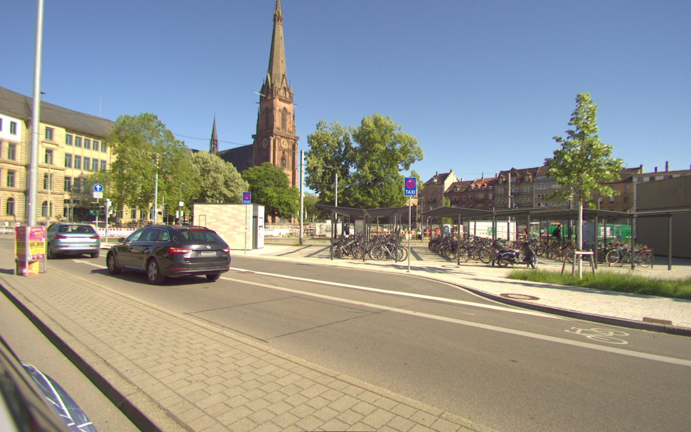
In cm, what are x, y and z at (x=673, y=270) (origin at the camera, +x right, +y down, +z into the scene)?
(1416, 228, 1525)

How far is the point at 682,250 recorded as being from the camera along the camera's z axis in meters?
20.3

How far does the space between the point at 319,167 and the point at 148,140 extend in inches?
1269

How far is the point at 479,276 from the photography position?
12227 millimetres

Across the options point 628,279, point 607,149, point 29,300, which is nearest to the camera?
point 29,300

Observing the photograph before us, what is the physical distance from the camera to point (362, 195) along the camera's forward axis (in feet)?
196

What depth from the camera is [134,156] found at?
60669 millimetres

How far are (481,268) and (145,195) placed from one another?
61039mm

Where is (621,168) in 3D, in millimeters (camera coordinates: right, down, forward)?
(8939, -1444, 11430)

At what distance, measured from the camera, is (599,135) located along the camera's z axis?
1150 cm

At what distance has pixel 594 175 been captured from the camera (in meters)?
10.8

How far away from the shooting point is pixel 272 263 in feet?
49.8

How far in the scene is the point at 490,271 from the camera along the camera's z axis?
47.0ft

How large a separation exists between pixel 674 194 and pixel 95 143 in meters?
89.0

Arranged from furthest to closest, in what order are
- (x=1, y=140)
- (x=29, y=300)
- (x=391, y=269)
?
(x=1, y=140) → (x=391, y=269) → (x=29, y=300)

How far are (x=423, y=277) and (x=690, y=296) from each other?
6231 mm

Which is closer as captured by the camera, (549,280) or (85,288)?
(85,288)

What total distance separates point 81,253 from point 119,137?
56.9 meters

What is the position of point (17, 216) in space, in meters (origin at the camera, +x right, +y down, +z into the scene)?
(-55.66, 0.24, 61.87)

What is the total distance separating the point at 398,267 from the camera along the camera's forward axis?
47.0ft

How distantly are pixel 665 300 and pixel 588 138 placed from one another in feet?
17.6
